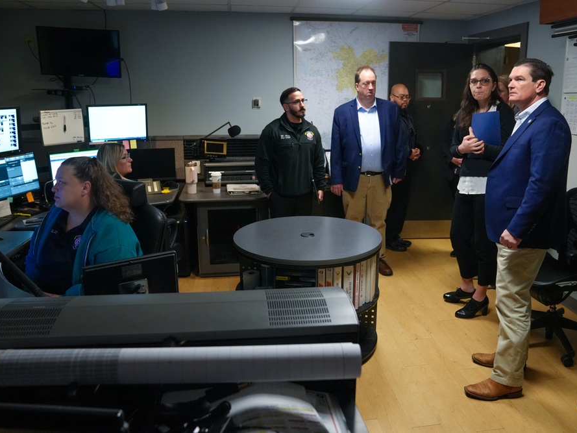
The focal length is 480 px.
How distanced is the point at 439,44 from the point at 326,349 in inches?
187

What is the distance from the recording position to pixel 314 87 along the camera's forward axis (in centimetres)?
491

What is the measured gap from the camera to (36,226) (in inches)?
116

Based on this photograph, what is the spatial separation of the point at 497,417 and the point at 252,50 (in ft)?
12.7

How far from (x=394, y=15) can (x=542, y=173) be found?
11.0ft

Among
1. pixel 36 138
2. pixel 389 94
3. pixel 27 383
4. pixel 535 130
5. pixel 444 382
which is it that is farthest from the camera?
pixel 389 94

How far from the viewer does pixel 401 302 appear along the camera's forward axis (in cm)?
349

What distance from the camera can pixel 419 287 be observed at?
3.76 m

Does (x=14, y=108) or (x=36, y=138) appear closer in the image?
(x=14, y=108)

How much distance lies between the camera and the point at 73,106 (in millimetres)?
4642

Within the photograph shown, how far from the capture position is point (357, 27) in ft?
16.0

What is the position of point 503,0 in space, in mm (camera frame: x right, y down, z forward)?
(1807, -1813, 4005)

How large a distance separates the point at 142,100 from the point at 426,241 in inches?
127

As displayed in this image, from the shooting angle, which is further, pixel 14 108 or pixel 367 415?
pixel 14 108

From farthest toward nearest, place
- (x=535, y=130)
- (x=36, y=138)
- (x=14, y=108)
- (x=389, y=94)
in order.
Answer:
(x=389, y=94) → (x=36, y=138) → (x=14, y=108) → (x=535, y=130)

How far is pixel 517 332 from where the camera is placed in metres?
2.26

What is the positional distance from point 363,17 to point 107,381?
15.9 ft

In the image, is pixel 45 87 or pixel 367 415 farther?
pixel 45 87

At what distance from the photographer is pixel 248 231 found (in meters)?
2.75

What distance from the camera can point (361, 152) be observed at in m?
3.83

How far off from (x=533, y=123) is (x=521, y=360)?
3.67 ft

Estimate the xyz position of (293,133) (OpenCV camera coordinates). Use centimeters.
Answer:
(4, -65, 372)

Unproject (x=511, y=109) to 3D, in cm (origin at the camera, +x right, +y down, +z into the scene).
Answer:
(139, -67, 298)
